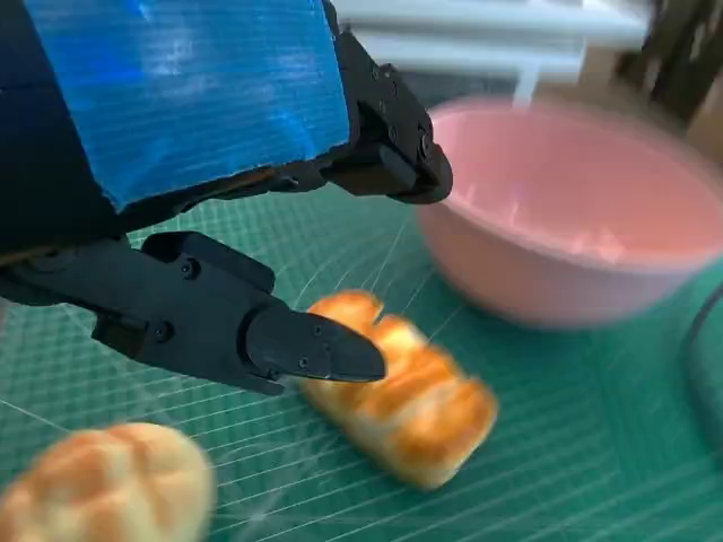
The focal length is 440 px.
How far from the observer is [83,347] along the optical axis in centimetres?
25.6

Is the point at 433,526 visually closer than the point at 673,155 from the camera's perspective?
Yes

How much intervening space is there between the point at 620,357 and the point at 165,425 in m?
0.277

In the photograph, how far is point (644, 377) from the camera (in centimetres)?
27.5

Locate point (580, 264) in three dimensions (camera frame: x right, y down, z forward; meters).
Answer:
(0.111, -0.005, 0.223)

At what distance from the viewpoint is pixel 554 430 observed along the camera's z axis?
24.3 centimetres

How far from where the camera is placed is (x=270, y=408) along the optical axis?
23.8 cm

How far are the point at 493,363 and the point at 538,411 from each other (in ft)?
0.123

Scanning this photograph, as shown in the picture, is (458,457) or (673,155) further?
(673,155)

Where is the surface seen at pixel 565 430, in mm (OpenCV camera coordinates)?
(114, 87, 243)

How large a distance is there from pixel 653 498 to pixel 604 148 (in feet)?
0.790

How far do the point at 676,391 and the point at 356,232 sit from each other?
241 millimetres

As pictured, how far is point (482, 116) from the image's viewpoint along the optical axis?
34.5cm

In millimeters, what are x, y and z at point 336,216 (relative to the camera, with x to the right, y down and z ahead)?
(-20, -48, 372)

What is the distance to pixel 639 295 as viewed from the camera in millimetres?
239

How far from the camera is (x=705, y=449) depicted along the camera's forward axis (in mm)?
241

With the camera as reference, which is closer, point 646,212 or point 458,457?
point 458,457

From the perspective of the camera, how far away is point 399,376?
20.3 cm

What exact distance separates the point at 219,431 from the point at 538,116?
320mm

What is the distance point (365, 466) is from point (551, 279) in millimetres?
138

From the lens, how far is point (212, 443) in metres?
0.221
